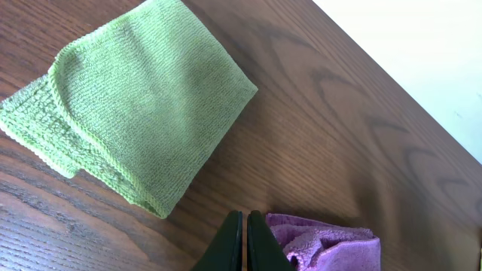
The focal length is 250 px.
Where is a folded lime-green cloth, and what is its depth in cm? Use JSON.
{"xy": [129, 106], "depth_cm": 16.3}
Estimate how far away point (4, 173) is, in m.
0.161
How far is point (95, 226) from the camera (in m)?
0.180
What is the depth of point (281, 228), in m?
0.219
